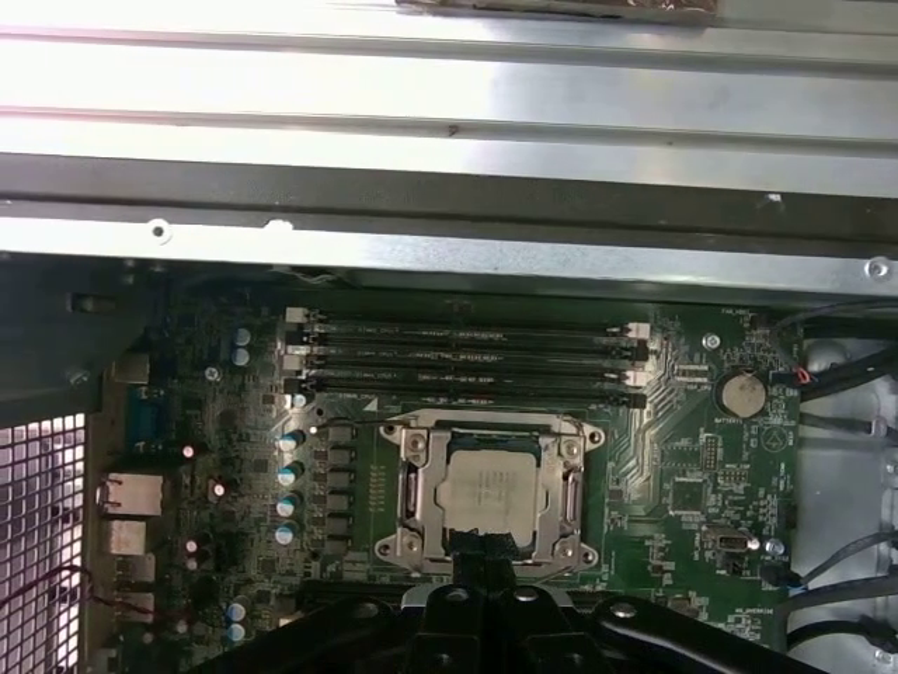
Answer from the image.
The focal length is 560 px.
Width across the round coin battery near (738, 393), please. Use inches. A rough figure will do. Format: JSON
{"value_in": 1}

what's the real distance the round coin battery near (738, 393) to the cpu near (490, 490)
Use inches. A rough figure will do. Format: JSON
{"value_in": 5}

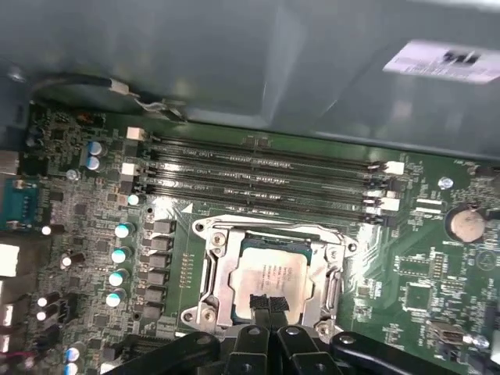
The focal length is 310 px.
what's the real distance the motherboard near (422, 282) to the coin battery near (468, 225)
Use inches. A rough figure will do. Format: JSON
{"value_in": 2}

